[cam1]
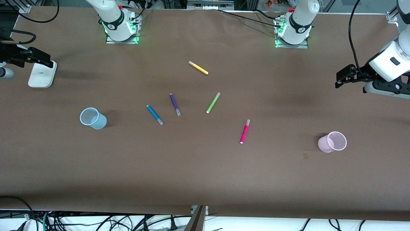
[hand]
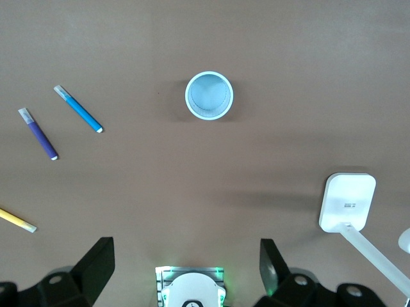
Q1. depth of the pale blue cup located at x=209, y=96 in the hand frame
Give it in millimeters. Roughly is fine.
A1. 546

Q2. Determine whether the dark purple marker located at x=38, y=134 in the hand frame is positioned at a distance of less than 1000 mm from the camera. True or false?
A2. true

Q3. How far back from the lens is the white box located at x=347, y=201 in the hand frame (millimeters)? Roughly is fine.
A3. 621

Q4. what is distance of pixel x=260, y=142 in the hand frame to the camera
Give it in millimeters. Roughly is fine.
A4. 588

